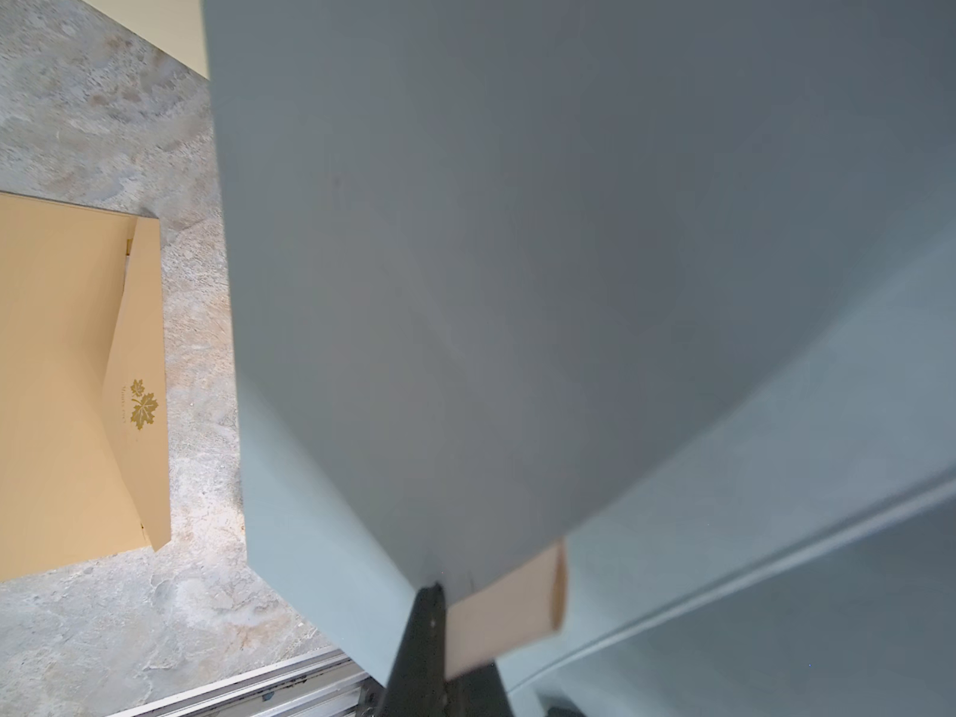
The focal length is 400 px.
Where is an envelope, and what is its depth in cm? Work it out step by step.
Position in the image: (29, 279)
Edges: (24, 197), (39, 571)
Apparent span = √((39 - 24)² + (571 - 197)²) = 374 px
Actual span ≈ 21.8 cm
Distance = focal length × actual span / apparent span = 400 × 21.8 / 374 = 23.3 cm
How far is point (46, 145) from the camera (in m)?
0.223
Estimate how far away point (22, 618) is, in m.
0.260
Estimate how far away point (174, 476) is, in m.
0.301
